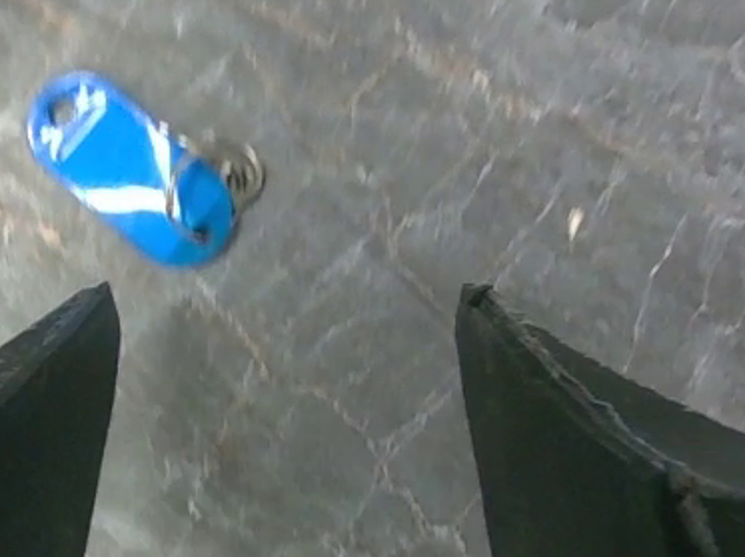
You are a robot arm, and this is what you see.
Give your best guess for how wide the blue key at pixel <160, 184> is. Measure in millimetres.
roughly 23 mm
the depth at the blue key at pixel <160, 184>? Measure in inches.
I'd estimate 6.8 in.
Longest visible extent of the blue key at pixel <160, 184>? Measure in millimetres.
Somewhere around 47 mm.
